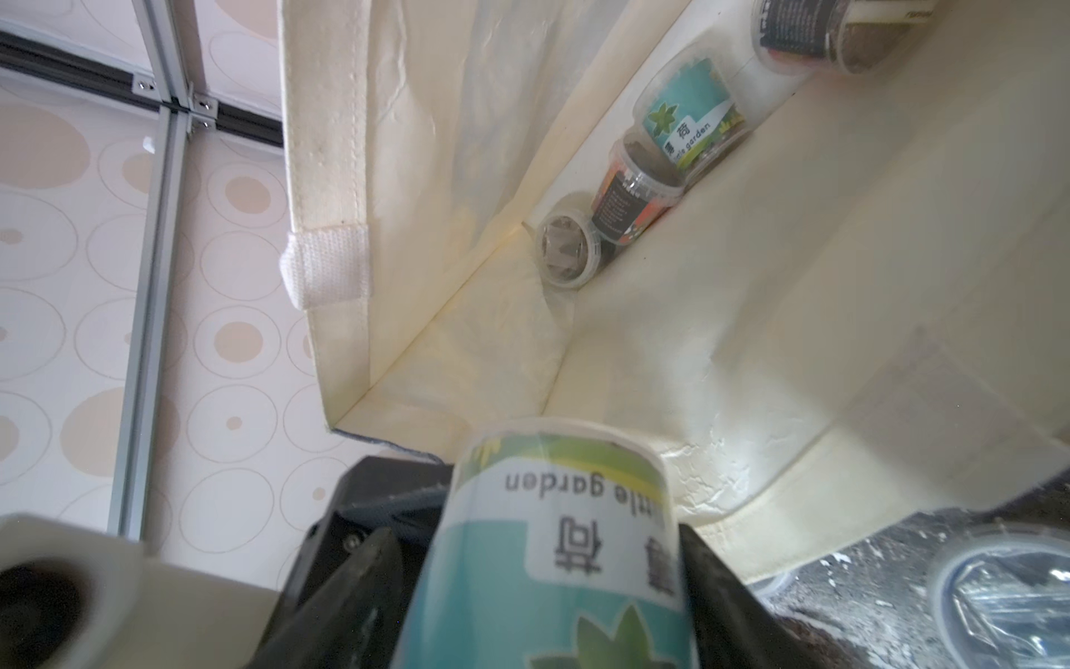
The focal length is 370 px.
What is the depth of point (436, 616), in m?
0.06
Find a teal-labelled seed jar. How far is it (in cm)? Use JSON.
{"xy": [551, 583], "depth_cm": 6.2}
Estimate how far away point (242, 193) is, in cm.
59.8
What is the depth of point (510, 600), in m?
0.06
